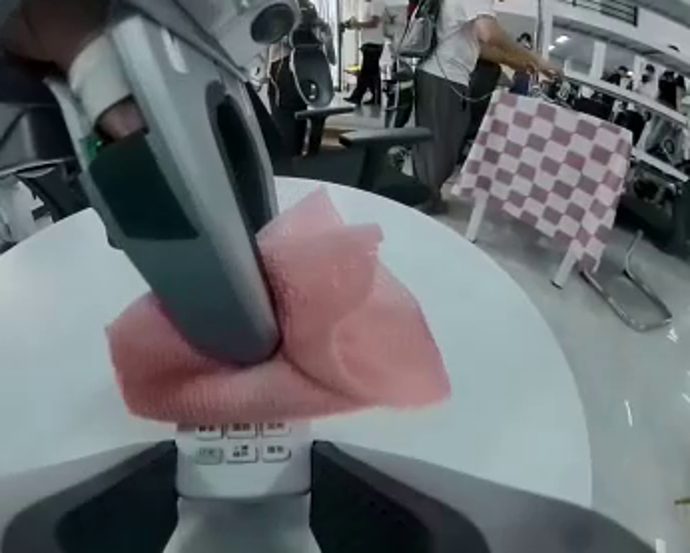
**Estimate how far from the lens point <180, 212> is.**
Around 69 mm.

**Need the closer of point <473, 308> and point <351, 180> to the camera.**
Point <473, 308>.

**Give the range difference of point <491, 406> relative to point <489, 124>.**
Around -1207 mm.

